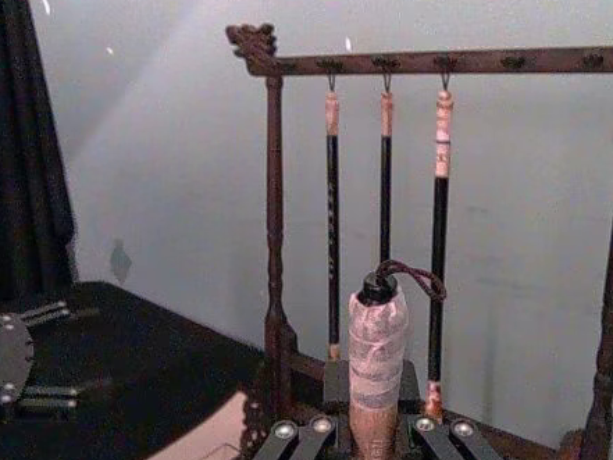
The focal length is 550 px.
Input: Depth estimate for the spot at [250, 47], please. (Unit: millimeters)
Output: Approximately 417 mm
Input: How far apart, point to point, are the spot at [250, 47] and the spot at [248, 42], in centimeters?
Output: Approximately 0.5 cm
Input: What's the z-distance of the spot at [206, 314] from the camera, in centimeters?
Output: Approximately 77.7 cm
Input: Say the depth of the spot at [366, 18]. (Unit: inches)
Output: Approximately 19.0 in
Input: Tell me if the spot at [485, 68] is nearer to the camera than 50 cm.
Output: Yes
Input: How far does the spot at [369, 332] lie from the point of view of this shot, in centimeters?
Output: Approximately 12.1 cm
